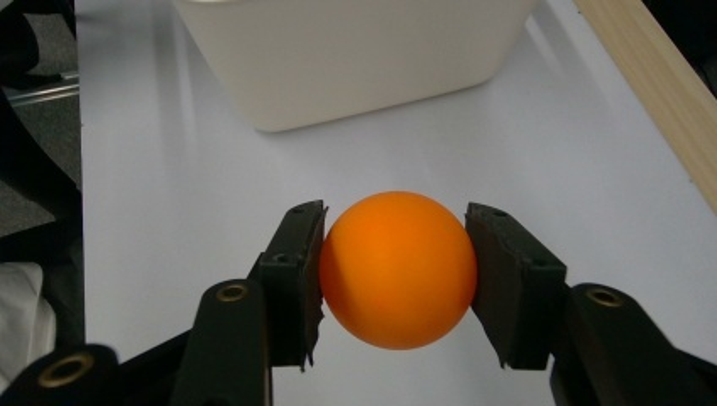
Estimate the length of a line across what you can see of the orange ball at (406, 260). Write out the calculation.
True span: about 3.6 cm
Edge pixels: (343, 324), (452, 215)
Span in the image = sqrt((452 - 343)^2 + (324 - 215)^2) = 154 px
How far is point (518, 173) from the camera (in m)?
0.322
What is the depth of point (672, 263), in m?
0.297
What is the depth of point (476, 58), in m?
0.293
